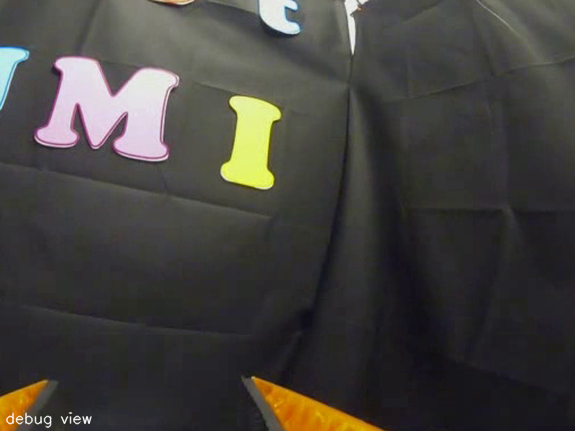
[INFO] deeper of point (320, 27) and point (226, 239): point (320, 27)
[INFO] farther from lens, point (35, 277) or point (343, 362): point (343, 362)
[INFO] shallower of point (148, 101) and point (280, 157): point (148, 101)
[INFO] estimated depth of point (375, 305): 1.039 m
